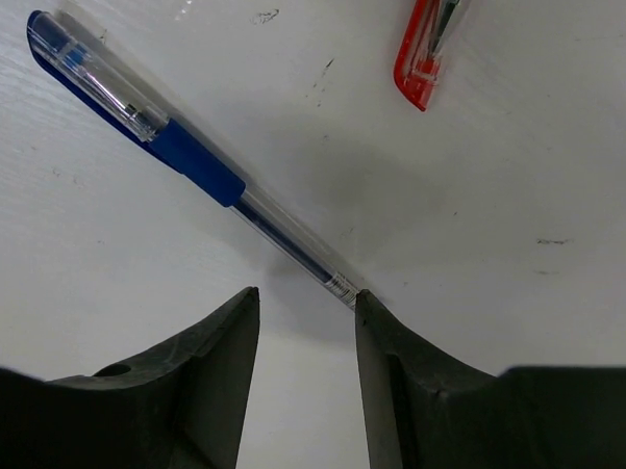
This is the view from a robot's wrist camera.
- the blue pen at <58, 52> lateral side: Left.
- the blue pen at <58, 52> distance along gripper axis: 19 mm.
